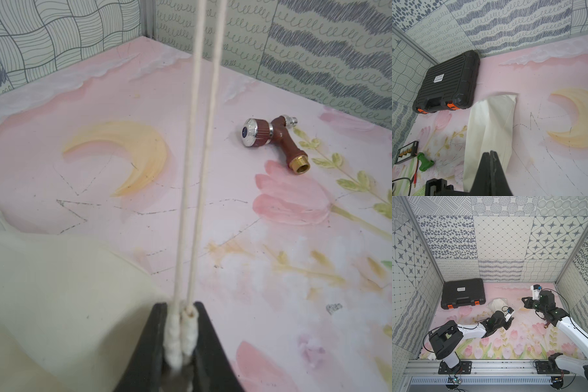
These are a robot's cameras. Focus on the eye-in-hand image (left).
To line the gripper up with the brown tap fitting at (272,135), it needs to move 14.3 cm right.
Along where the gripper points, the separation between its tips and the brown tap fitting at (272,135) is 26.9 cm.
The TCP, moving up or down in the tool frame to center on the brown tap fitting at (272,135), needs to go 0.7 cm up.
